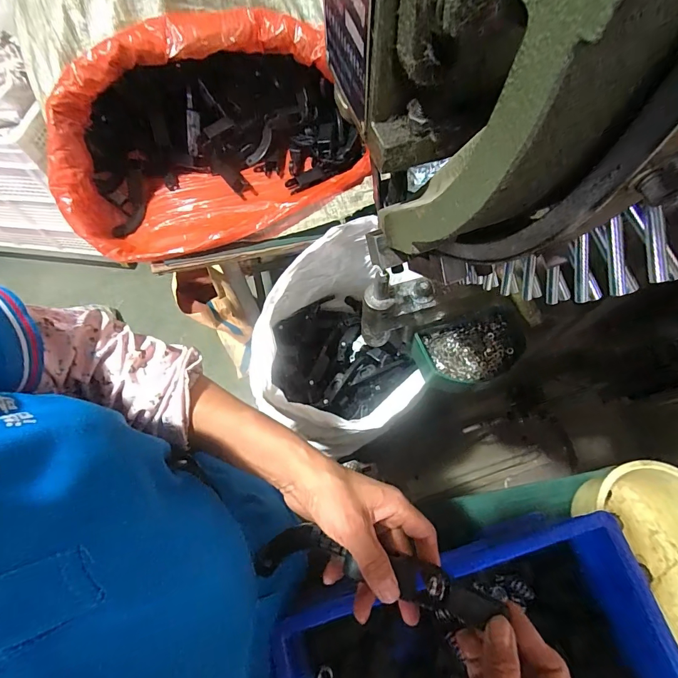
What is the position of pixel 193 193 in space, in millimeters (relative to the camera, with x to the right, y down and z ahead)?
(-269, -269, 715)

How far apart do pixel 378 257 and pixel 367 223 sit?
0.447 metres

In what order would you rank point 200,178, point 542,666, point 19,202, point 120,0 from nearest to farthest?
1. point 542,666
2. point 120,0
3. point 200,178
4. point 19,202

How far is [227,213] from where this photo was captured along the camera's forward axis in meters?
0.695

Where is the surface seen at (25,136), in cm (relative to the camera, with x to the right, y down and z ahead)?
(-72.3, -46.9, 89.3)

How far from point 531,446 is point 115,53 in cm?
123.0

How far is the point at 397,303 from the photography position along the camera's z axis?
17.55 inches

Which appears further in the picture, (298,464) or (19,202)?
(19,202)

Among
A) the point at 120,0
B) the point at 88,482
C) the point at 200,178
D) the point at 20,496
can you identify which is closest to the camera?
the point at 20,496

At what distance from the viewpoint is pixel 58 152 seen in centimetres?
56.0

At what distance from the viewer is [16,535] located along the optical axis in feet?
0.514

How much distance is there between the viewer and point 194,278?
1123 millimetres

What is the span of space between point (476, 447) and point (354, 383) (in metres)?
0.559

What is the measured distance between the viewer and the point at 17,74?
0.861 metres

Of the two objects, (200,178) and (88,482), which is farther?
(200,178)

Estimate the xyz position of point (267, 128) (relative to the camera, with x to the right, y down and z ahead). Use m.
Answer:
(-0.125, -0.370, 0.680)

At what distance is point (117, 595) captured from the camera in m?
0.175

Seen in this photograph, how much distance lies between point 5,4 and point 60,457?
1328mm

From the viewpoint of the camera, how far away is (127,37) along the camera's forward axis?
0.510 m

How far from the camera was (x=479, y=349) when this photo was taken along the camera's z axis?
51.7 cm

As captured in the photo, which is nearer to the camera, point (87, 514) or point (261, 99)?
point (87, 514)

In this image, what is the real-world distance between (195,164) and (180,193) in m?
0.063

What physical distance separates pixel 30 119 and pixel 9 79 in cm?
8.4
